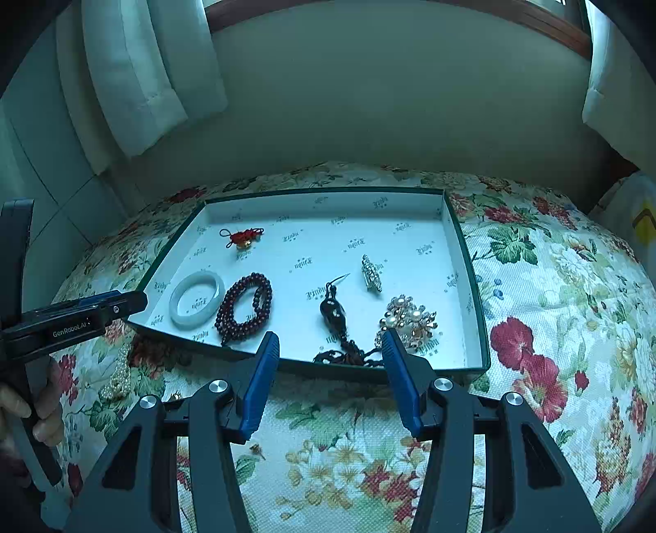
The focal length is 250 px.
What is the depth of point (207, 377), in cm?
18.4
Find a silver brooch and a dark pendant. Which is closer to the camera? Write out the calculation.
Silver brooch: at (371, 274), depth: about 22.5 cm
Dark pendant: at (334, 313), depth: about 19.7 cm
Comparison: 19.7 < 22.5
Answer: dark pendant
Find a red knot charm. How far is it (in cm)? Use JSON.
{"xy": [242, 238], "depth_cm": 28.2}
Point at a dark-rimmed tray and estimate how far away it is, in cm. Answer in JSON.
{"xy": [328, 190], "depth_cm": 29.2}
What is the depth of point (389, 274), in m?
0.231
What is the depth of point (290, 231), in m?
0.298
